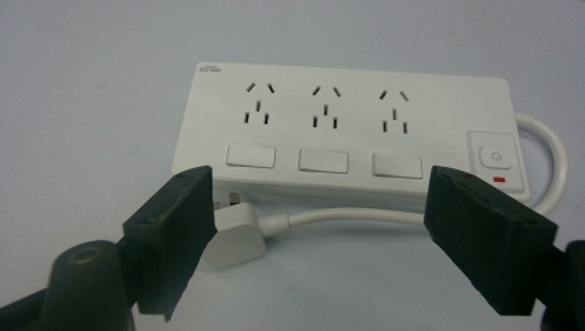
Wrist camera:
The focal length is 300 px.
The longest visible dimension of the power strip is two hundred nine millimetres.
